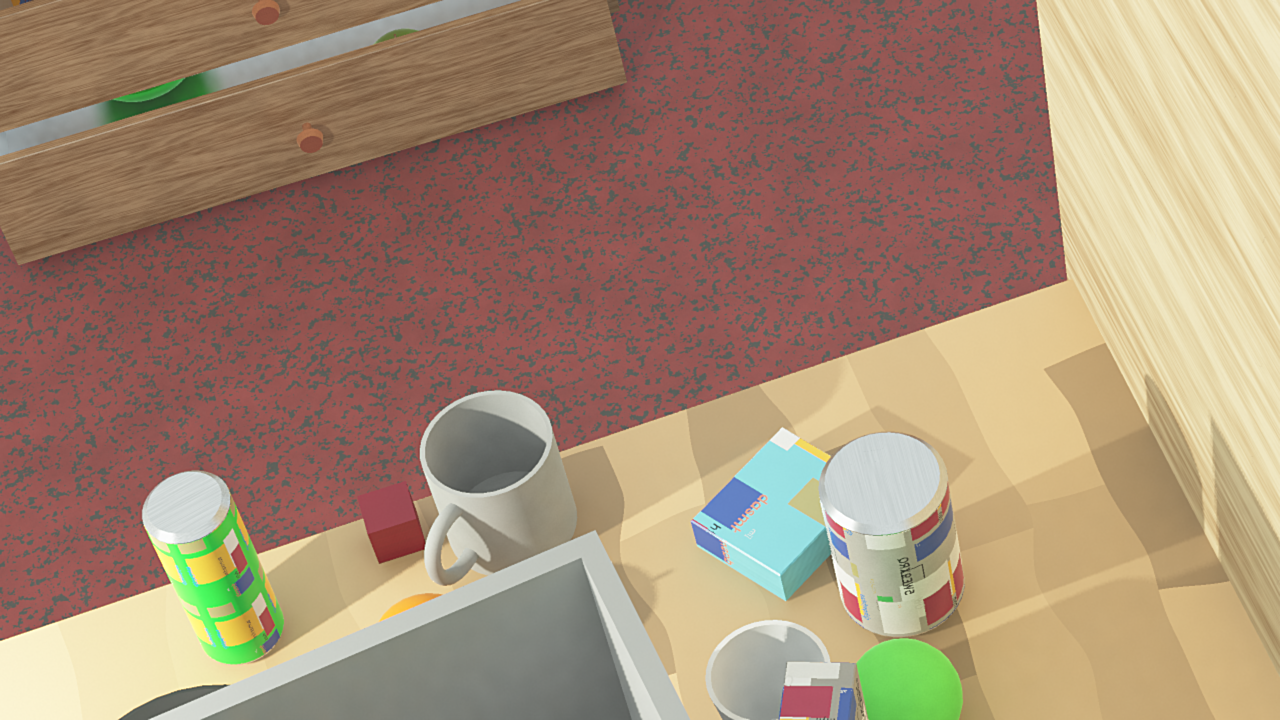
i need the depth for the spot at (709, 502)
(Unit: m)
around 2.02 m
distance camera the block at (392, 522)
(Unit: m)
around 2.04 m
What's the distance from my viewpoint to the mug at (487, 462) (m)?
around 2.08 m
For the log: distance between the block at (392, 522) and the mug at (487, 462) (m)?
around 0.07 m
Tell me if the spot at (499, 154) is beyond 1 m from the camera. Reply YES or NO.
YES
Find the distance between the can at (213, 567) and the camera. (Unit: m)
around 1.95 m
What's the distance from my viewpoint to the spot at (109, 518) (m)?
around 3.28 m
